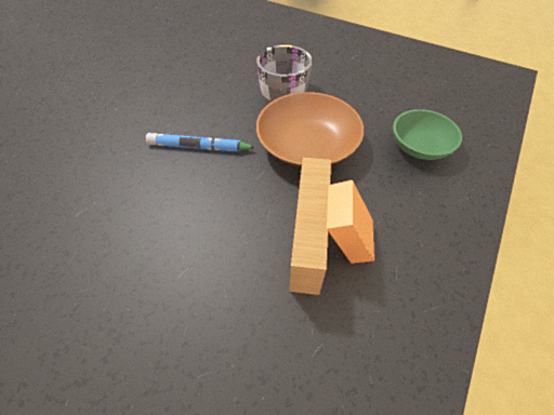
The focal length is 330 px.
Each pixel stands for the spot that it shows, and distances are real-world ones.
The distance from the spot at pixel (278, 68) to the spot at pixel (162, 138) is 22.0 centimetres.
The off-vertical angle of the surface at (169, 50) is 90°.
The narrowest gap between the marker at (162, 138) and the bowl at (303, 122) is 1.7 centimetres.
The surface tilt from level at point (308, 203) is 0°.
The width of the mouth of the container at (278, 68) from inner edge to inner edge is 7.3 centimetres.
